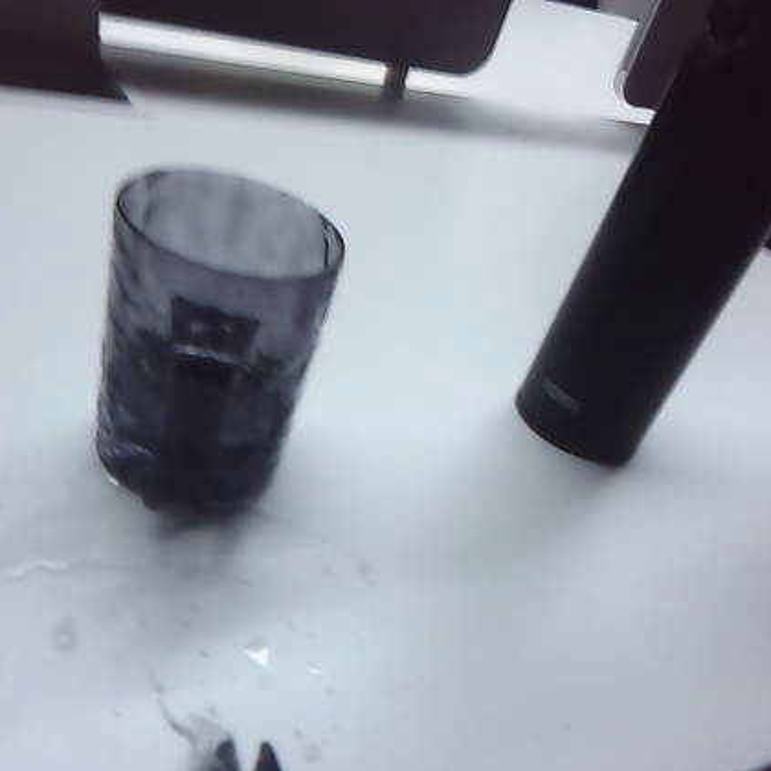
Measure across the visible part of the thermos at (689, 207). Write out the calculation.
Physical size ≈ 6.3 cm
Opposite edges: (628, 170), (758, 249)
Size in the image = √((758 - 628)² + (249 - 170)²) = 152 px
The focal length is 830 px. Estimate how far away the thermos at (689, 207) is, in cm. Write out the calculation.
Distance = focal length · physical size / size in the image = 830 · 6.3 / 152 = 34.4 cm
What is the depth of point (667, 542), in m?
0.368
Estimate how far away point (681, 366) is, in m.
0.385
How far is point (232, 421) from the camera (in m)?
0.281
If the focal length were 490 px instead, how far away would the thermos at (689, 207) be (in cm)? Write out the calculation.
Distance = focal length · physical size / size in the image = 490 · 6.3 / 152 = 20.3 cm
